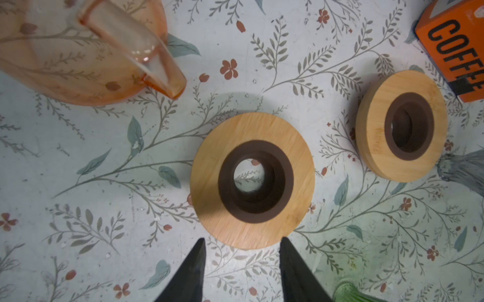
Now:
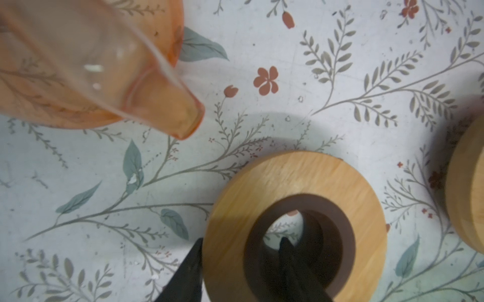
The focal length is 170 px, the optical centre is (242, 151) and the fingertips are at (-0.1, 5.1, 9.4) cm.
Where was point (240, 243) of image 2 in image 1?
[215, 176]
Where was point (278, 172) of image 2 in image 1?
[235, 127]
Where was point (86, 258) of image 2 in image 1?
[103, 208]
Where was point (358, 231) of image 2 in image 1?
[293, 162]
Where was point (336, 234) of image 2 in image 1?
[280, 166]
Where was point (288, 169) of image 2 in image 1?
[241, 124]
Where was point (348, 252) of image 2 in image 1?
[289, 178]
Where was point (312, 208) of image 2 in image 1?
[261, 149]
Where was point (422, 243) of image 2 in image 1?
[350, 180]
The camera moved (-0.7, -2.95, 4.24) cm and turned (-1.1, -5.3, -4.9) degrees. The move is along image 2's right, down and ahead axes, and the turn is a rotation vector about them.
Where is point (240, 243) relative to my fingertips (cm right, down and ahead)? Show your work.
Same point in image 1: (215, 176)
Lens distortion: small
With the camera's turn undone = (215, 176) rotated by (1.1, 5.3, 4.9) degrees = (229, 171)
Shift in y = 171 - 243 = -72 px
Pixels from centre = 171 - 151 = 20 px
Depth = (focal length * move down - pixels from centre * move ahead) / shift = (170 * (-2.95) - 20 * 4.24) / (-72) = (-501.5 - 84.8) / (-72) = -586.3 / (-72) = 8.1 cm
Right of the camera ≈ -0.1 cm
Down from the camera ≈ 4.2 cm
Offset = (right, down, depth) - fingertips = (-0.1, 4.2, 8.1) - (-0.1, 5.1, 9.4) = (0.0, -0.9, -1.3) cm
If I closed now, would that point be between the fingertips? maybe
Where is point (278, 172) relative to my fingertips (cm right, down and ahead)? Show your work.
Same point in image 1: (235, 127)
Lens distortion: small
With the camera's turn undone = (235, 127) rotated by (1.1, 5.3, 4.9) degrees = (253, 124)
Shift in y = 124 - 172 = -48 px
Pixels from centre = 124 - 151 = -27 px
Depth = (focal length * move down - pixels from centre * move ahead) / shift = (170 * (-2.95) - (-27) * 4.24) / (-48) = (-501.5 - (-114.48)) / (-48) = -387.02 / (-48) = 8.1 cm
Right of the camera = (x - centre x) * depth / focal length = (278 - 242) * 8.1 / 170 = 1.7 cm
Down from the camera = (y - centre y) * depth / focal length = (172 - 151) * 8.1 / 170 = 1.0 cm
Offset = (right, down, depth) - fingertips = (1.7, 1.0, 8.1) - (-0.1, 5.1, 9.4) = (1.8, -4.1, -1.3) cm
If I closed now, would that point be between the fingertips? no
